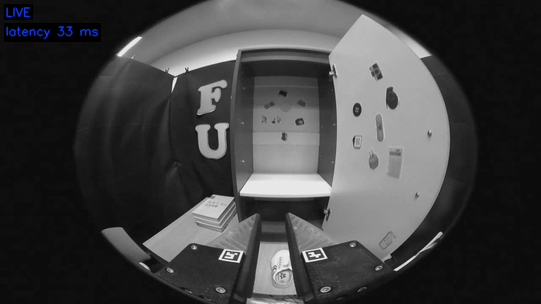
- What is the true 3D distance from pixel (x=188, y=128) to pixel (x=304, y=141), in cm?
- 84.0 cm.
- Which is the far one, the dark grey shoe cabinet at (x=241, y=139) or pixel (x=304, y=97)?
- Pixel (x=304, y=97).
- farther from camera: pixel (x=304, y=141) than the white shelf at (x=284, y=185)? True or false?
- True.
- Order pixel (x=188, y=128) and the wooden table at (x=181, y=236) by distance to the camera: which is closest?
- The wooden table at (x=181, y=236).
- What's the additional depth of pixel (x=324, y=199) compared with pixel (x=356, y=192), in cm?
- 24.5 cm.
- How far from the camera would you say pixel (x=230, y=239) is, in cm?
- 9.2 cm.
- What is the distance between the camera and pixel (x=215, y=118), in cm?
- 86.3 cm.
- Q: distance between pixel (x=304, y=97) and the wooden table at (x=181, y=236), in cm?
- 104.6 cm.
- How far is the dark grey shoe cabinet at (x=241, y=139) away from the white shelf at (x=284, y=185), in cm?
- 25.0 cm.
